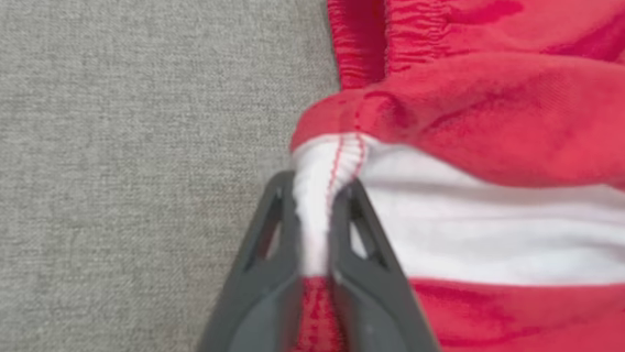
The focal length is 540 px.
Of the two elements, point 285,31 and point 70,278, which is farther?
point 285,31

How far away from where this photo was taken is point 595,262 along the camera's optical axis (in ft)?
0.45

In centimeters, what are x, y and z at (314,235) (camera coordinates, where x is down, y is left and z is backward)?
(1.0, 0.0, -8.9)

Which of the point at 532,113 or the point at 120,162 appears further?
the point at 120,162

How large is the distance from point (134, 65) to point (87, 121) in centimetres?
2.3

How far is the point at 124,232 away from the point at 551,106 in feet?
0.35

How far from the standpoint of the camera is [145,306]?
134 mm

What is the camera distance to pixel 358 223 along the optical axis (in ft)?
0.31

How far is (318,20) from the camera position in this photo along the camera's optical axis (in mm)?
188

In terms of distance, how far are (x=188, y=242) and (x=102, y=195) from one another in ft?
0.08

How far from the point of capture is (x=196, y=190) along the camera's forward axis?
15.0 cm

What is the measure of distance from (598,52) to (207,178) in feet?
0.45

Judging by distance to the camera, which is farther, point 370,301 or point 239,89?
point 239,89

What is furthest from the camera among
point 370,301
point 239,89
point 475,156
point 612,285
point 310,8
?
point 310,8

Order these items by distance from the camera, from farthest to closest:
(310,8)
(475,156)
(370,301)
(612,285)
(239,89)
(310,8)
(239,89)
(612,285)
(475,156)
(370,301)

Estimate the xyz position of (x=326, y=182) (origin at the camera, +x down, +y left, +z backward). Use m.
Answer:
(0.001, -0.002, -0.095)

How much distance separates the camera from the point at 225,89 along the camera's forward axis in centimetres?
16.6

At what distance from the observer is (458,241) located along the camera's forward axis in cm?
12.1

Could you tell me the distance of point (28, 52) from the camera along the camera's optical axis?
0.16 meters

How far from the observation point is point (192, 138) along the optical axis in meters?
0.16

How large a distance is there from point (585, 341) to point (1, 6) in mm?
192

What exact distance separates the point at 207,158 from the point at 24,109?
51 millimetres

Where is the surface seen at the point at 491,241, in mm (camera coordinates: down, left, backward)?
(15, -41, -124)
